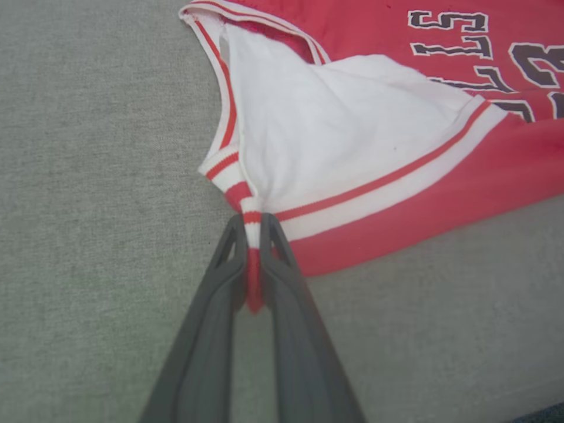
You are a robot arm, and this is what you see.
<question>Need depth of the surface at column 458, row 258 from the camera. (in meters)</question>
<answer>0.157 meters</answer>
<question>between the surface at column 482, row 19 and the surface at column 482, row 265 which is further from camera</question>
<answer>The surface at column 482, row 19</answer>
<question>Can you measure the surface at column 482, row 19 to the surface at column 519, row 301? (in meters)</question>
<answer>0.199 meters</answer>
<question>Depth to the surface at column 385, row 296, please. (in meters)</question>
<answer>0.147 meters</answer>
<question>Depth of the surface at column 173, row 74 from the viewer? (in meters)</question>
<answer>0.170 meters</answer>
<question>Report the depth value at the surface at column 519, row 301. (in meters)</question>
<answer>0.156 meters</answer>
